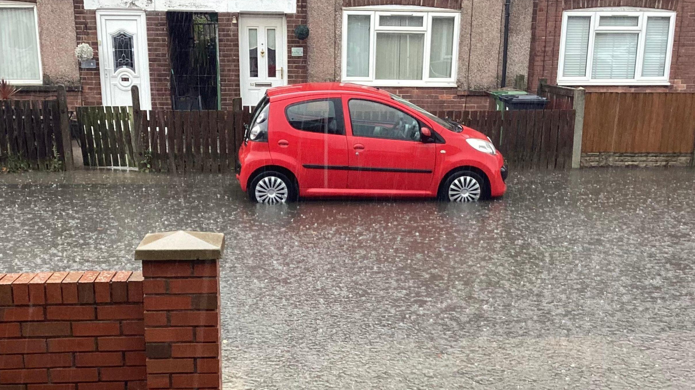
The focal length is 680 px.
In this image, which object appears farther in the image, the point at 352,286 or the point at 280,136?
the point at 280,136

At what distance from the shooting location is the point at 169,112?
440 inches

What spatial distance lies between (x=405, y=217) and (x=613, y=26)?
9624mm

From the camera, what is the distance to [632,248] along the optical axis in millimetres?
7461

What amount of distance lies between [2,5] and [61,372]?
1309 centimetres

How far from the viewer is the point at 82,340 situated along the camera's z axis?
3651 mm

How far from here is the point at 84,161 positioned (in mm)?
11589

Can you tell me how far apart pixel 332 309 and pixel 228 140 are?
20.6 ft

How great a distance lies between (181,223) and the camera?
27.1 feet

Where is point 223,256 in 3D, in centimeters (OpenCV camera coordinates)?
(-127, 64, 703)

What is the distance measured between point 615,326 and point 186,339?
3448 mm

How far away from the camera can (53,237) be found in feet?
25.2

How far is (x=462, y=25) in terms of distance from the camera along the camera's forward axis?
15.0 metres

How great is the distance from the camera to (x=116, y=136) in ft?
37.8

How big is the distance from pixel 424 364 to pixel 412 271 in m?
2.05

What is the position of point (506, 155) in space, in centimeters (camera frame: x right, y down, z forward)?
(280, -70, 1198)

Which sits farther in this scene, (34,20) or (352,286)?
(34,20)

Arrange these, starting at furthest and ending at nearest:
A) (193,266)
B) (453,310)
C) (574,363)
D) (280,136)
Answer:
1. (280,136)
2. (453,310)
3. (574,363)
4. (193,266)

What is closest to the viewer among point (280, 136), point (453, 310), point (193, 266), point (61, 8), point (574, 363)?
point (193, 266)

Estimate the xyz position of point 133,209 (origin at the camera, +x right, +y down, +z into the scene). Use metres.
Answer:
(-2.83, 0.19, 9.06)

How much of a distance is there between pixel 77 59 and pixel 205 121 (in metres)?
4.90

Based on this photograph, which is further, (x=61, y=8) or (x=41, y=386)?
(x=61, y=8)

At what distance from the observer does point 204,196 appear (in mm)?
9819
